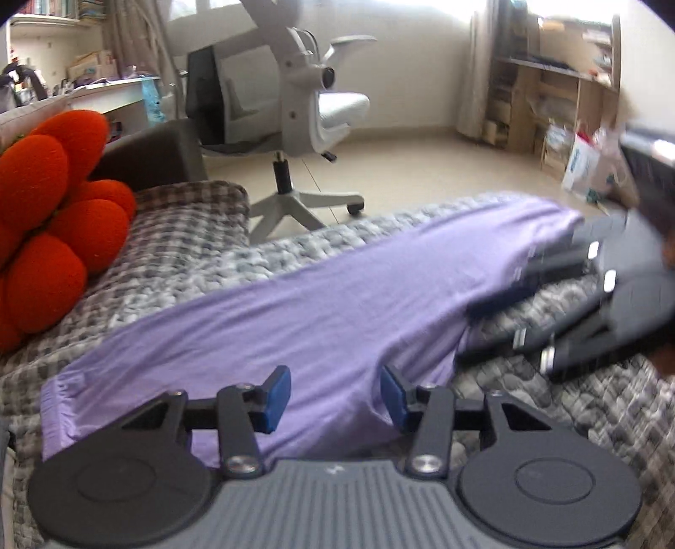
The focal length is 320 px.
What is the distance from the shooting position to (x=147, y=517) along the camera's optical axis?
3.8 centimetres

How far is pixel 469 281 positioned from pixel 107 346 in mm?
327

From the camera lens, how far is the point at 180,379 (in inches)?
7.94

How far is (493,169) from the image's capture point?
1.556m

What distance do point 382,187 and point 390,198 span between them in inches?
4.84

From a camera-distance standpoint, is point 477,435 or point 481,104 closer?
point 477,435

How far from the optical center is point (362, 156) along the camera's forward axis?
5.681 feet

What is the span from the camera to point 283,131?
0.612m

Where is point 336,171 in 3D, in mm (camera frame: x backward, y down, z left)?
(-1569, -667, -8)

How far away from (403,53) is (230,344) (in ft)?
7.380

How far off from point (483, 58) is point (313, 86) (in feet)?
6.060

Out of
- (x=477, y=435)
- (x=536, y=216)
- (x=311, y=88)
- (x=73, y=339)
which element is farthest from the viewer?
(x=311, y=88)

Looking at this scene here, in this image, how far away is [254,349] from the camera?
0.731 feet

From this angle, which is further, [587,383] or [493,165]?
[493,165]

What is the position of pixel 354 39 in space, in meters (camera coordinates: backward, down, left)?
(-0.552, -0.604, -0.046)

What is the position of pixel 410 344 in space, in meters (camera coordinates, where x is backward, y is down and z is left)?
(-0.221, 0.033, -0.054)

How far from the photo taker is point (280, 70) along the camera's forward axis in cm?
54.3

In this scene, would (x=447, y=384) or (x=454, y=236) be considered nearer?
(x=447, y=384)

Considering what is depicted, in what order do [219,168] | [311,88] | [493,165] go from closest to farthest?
[311,88], [493,165], [219,168]

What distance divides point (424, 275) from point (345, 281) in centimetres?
7.1

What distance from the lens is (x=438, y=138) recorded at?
200.0 centimetres

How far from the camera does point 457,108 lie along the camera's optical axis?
1935 millimetres

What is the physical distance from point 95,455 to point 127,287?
344 millimetres
